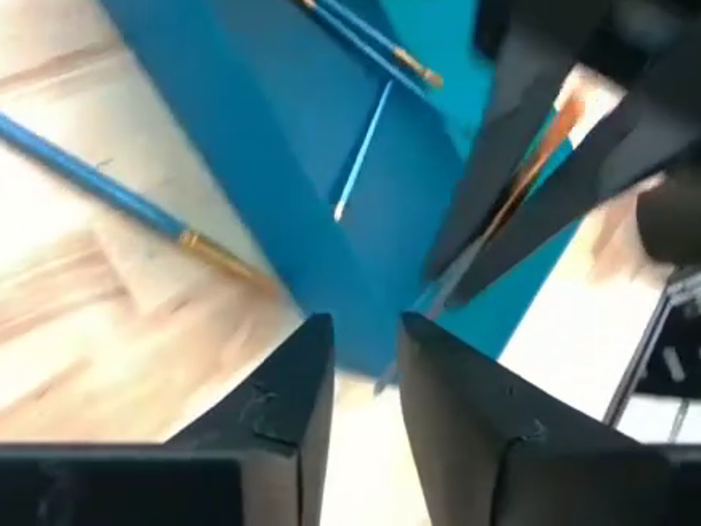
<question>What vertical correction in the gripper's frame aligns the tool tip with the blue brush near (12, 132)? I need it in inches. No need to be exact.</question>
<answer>Up by 1 in.</answer>
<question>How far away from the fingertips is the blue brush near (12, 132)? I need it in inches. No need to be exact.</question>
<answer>6 in.</answer>
